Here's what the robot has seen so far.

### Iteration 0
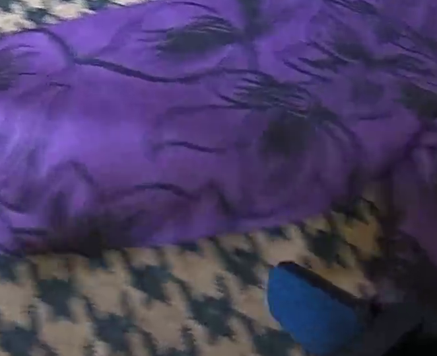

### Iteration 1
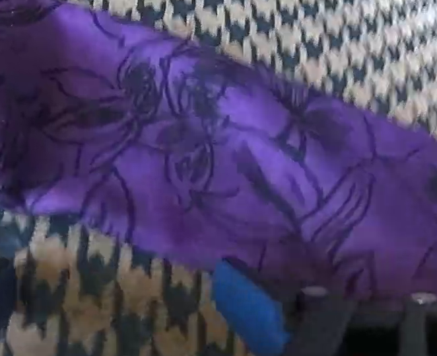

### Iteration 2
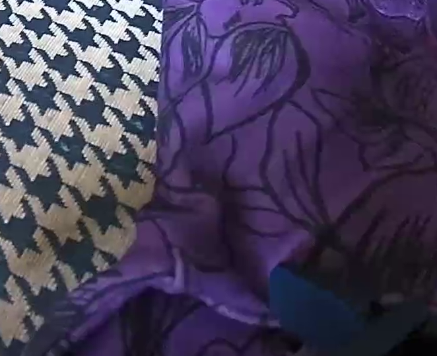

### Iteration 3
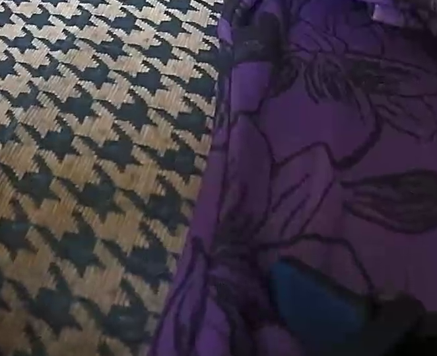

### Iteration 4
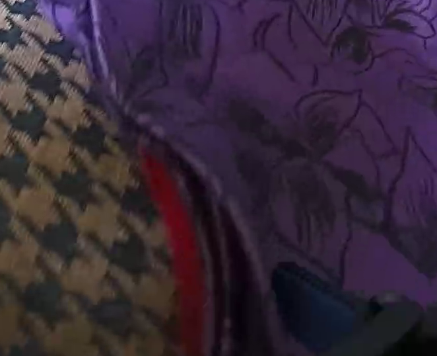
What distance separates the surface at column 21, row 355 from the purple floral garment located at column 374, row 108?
8.3 in.
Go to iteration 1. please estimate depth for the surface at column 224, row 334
6.9 in.
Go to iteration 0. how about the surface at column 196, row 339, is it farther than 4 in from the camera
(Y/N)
Y.
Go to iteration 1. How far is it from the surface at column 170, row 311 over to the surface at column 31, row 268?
2.0 in.
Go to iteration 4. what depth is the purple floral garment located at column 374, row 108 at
10.2 in.
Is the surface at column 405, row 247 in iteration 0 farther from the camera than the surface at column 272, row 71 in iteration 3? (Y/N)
N.
